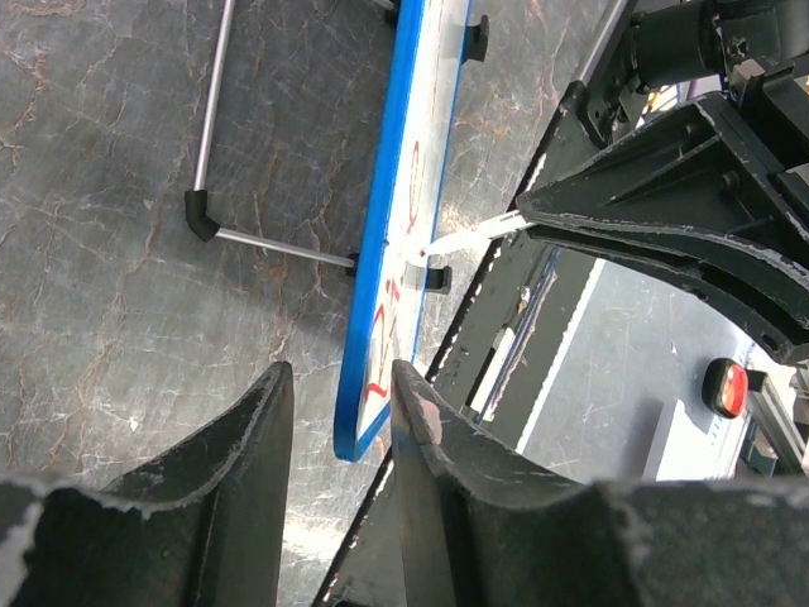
estimated depth of the board near (396,214) - 14 cm
sensor-to-metal prop leg near (202,224) distance - 27 cm
the metal prop leg near (202,224) lateral side relative to the gripper - left
left or right from the jaws to the board near (396,214) - right
